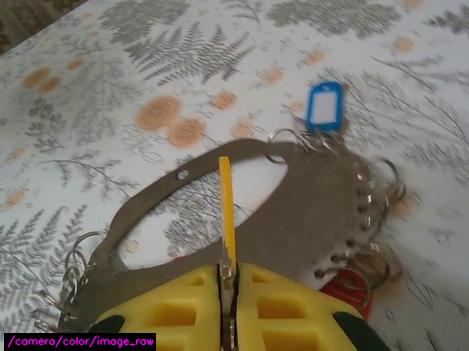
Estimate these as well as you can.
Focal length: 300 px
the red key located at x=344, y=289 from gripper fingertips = 0.067 metres
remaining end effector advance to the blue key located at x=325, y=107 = 0.129 metres
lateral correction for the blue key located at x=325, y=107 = right
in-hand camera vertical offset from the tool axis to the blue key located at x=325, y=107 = up 0.021 metres
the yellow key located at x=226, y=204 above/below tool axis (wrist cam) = up 0.028 metres
